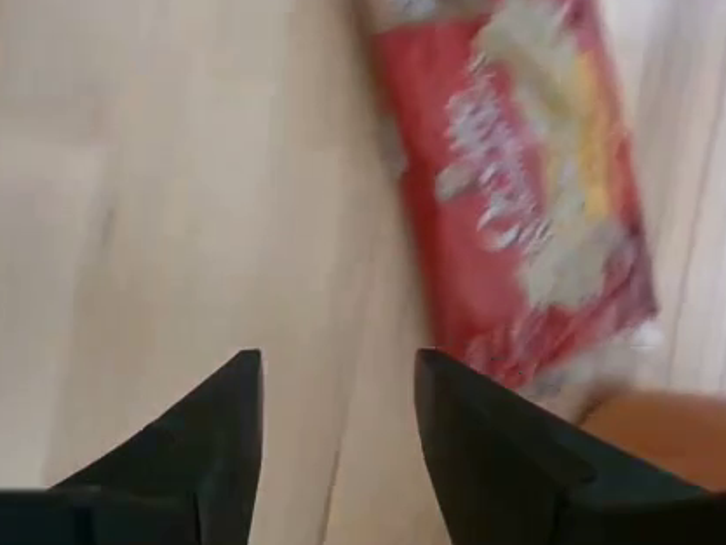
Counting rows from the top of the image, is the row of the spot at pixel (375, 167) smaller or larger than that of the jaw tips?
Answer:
Smaller
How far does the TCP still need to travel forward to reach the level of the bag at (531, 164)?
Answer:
Around 10.4 cm
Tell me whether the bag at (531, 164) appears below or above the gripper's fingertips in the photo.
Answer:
Above
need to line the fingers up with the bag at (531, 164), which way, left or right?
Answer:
Right
